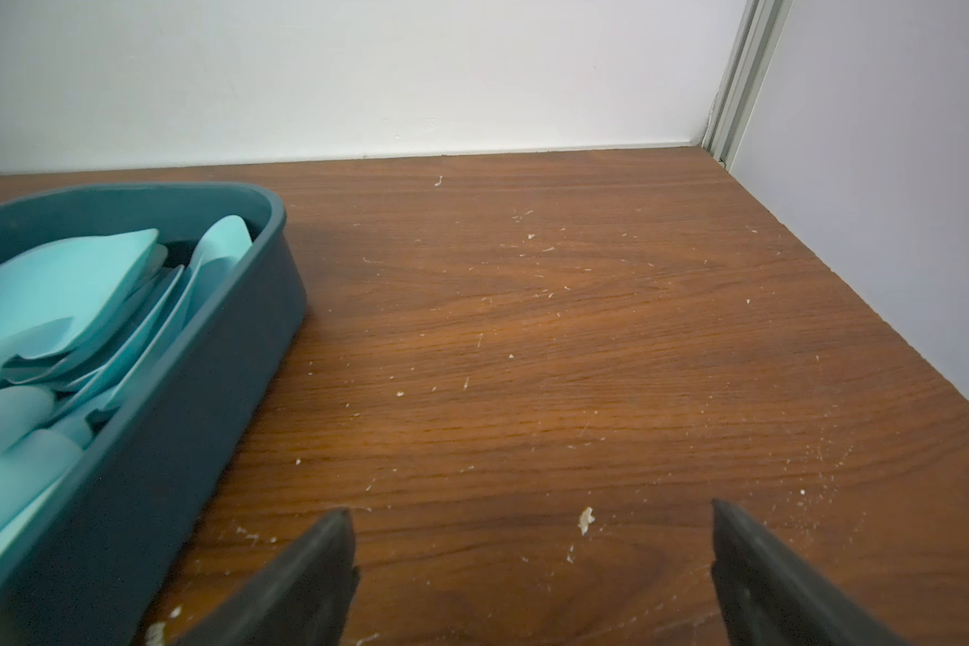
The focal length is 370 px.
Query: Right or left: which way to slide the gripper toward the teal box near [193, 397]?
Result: left
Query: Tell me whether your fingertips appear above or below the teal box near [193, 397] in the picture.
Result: below
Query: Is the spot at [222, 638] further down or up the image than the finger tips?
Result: down
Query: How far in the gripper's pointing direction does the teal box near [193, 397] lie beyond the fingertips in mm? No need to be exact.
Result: 69
